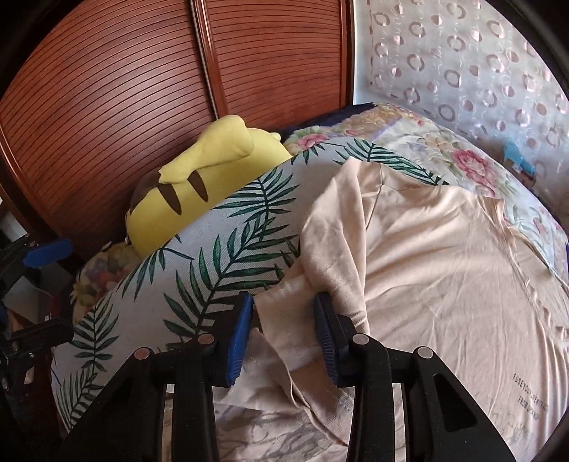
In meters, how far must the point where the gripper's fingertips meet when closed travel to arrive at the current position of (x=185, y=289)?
0.07

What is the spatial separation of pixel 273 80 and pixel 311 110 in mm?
252

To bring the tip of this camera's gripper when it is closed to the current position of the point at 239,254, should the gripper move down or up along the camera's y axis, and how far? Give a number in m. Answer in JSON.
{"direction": "up", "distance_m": 0.028}

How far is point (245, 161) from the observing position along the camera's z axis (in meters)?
0.37

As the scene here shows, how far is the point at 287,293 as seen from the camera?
119mm

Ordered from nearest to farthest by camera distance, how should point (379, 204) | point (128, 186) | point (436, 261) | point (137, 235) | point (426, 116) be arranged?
point (436, 261) → point (379, 204) → point (137, 235) → point (128, 186) → point (426, 116)

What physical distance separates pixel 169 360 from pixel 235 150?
0.35m

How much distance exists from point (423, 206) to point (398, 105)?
1847mm

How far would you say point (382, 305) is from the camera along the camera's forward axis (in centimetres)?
11.6

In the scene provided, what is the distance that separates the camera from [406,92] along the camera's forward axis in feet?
4.06

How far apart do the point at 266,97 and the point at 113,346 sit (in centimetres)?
77.5

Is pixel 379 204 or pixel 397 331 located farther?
pixel 379 204

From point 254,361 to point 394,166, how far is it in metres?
0.22

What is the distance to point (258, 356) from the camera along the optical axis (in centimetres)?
10.1

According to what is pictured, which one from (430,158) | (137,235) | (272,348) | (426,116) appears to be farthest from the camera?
(426,116)

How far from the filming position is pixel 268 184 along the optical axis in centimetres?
19.6

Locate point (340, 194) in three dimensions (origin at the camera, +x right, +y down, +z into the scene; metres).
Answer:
(0.043, -0.036, 0.157)

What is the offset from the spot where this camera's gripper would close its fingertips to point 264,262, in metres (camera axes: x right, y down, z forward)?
(-0.013, -0.024, 0.018)

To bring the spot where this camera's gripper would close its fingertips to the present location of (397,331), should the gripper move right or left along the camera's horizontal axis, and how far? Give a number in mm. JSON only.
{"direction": "right", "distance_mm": 65}

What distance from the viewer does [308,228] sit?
0.454ft

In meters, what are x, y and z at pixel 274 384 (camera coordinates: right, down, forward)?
(-0.004, 0.071, 0.094)

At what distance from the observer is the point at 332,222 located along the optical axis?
0.14 m

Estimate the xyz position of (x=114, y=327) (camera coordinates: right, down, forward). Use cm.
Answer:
(-12.6, 6.3, 12.1)

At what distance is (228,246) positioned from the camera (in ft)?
0.52

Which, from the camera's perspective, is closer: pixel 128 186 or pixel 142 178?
pixel 142 178

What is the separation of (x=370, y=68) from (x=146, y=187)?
76.16 inches
